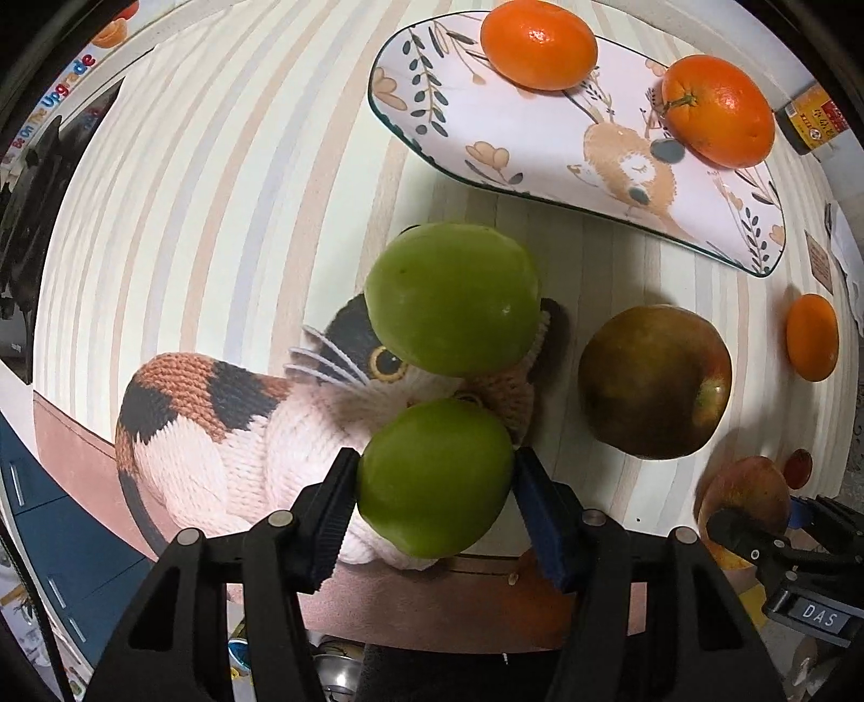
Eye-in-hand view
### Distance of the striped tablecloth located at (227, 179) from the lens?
14.3 centimetres

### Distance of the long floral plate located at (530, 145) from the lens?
13.3 centimetres

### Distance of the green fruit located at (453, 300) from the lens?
9.3 centimetres

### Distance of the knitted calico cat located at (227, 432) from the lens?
14.4 centimetres

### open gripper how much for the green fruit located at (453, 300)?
5.7 centimetres

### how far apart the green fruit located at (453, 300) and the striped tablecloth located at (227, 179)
16.4 centimetres

